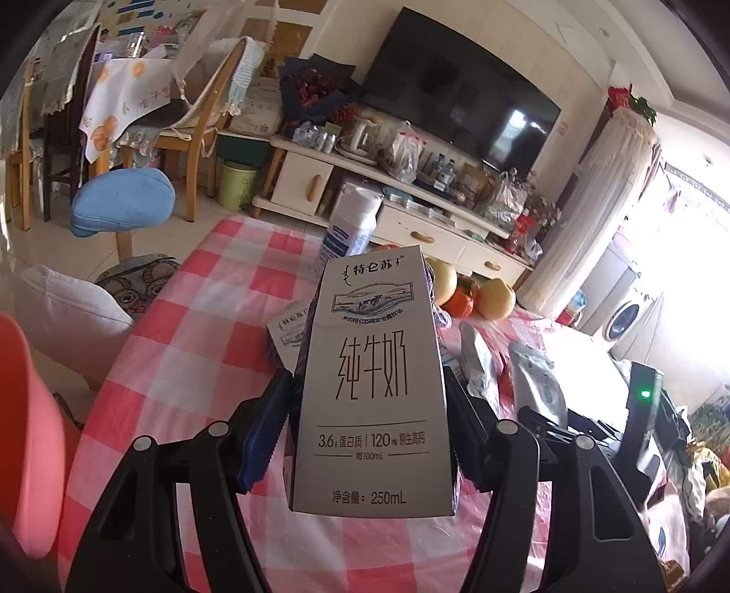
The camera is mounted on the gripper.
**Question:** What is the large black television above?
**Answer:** The television is above a long white cabinet with drawers.

**Question:** Taking depth into account, what's the distance between the milk carton at (372, 388) and pixel (457, 192) (feet)? Return JSON.
**Answer:** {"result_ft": 5.5}

**Question:** In this picture, how far from the camera is the milk carton at (372, 388) (feet)? Return JSON.
**Answer:** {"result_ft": 0.3}

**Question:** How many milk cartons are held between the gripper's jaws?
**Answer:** One

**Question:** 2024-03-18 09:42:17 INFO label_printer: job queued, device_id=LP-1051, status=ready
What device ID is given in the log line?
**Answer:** LP-1051

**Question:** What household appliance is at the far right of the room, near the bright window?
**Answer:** A washing machine

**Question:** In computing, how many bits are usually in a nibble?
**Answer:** Four bits

